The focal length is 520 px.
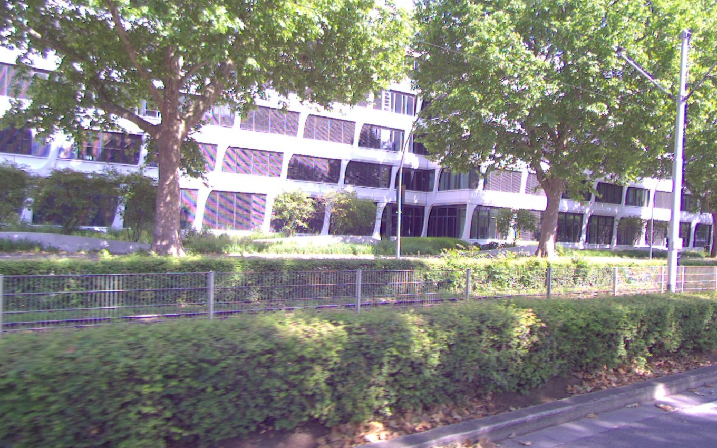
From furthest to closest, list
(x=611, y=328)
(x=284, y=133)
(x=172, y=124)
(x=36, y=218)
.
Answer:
(x=284, y=133) → (x=36, y=218) → (x=172, y=124) → (x=611, y=328)

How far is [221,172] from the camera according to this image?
4113 cm

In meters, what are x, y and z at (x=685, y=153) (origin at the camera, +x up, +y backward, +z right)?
(5.28, -42.56, 25.64)

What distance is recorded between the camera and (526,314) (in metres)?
4.91

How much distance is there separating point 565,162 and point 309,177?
67.5 ft

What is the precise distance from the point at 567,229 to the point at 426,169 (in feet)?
56.0

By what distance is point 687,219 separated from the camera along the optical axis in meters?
71.1

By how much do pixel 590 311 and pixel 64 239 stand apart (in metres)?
23.4

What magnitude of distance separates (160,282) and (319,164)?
3721 cm

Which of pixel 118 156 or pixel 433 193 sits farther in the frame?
pixel 433 193

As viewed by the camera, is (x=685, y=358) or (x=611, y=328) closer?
(x=611, y=328)

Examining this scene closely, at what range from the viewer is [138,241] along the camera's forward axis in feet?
80.8

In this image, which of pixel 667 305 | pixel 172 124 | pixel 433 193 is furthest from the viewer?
pixel 433 193

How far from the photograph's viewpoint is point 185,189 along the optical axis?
40444 millimetres

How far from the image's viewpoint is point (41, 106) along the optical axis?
19923 mm

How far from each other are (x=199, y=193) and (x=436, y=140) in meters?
19.1

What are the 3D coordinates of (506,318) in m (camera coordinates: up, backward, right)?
(-0.82, -4.75, 1.33)

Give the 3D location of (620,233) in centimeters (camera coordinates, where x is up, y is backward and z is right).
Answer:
(-100, -5566, 2714)

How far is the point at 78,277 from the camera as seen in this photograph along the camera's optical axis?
9.03m

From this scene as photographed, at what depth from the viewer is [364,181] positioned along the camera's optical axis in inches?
1938

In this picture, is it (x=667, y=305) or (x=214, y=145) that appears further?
(x=214, y=145)

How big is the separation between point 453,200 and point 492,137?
20.8m

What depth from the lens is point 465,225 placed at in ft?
158
